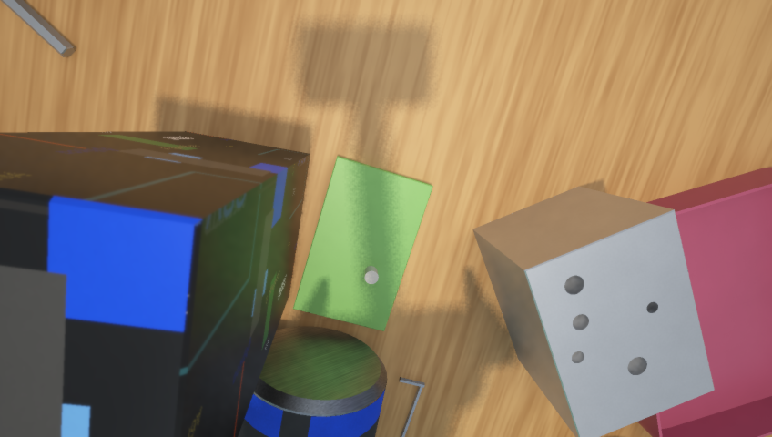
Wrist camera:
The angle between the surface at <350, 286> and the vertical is 90°.
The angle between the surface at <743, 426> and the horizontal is 90°.
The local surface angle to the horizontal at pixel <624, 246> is 0°.
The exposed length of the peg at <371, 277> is 9 mm.
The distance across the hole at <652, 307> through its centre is 5 mm.
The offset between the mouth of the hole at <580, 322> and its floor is 8 mm.
